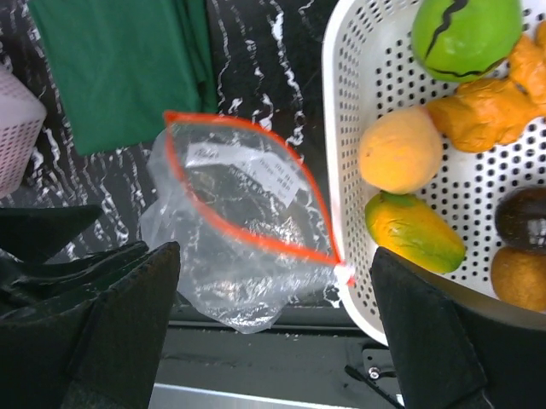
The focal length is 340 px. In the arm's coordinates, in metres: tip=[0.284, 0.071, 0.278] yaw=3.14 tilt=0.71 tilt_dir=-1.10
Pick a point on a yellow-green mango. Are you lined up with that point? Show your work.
Yellow-green mango: at (415, 230)
Where the gripper would land, going straight down: (352, 178)
Gap right in the image: about 0.065 m
Gap up in the image: about -0.046 m
Image right, in the arm's axes = (cos(yaw), sin(yaw)) = (cos(3.14), sin(3.14)) = (-1.000, 0.002)
Image up, in the arm's axes = (-sin(yaw), cos(yaw)) = (-0.002, -1.000)
Move = gap right * image right + gap up * image up = 0.065 * (-1.000, 0.002) + (-0.046) * (-0.002, -1.000) = (-0.065, 0.046) m
Target = tip + move = (0.284, 0.071) + (-0.065, 0.046) = (0.219, 0.117) m
Length of the move = sqrt((-0.065)^2 + 0.046^2) = 0.080 m
Lined up (within 0.02 m)? 0.080 >= 0.02, so no
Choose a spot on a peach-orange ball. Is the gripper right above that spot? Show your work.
Peach-orange ball: at (399, 149)
Where the gripper would land, going straight down: (352, 178)
Gap right in the image: about 0.045 m
Gap up in the image: about 0.032 m
Image right, in the arm's axes = (cos(yaw), sin(yaw)) = (cos(3.14), sin(3.14)) = (-1.000, 0.002)
Image up, in the arm's axes = (-sin(yaw), cos(yaw)) = (-0.002, -1.000)
Move = gap right * image right + gap up * image up = 0.045 * (-1.000, 0.002) + 0.032 * (-0.002, -1.000) = (-0.045, -0.032) m
Target = tip + move = (0.284, 0.071) + (-0.045, -0.032) = (0.239, 0.039) m
Length of the move = sqrt((-0.045)^2 + (-0.032)^2) = 0.055 m
Lined up (within 0.02 m)? 0.055 >= 0.02, so no
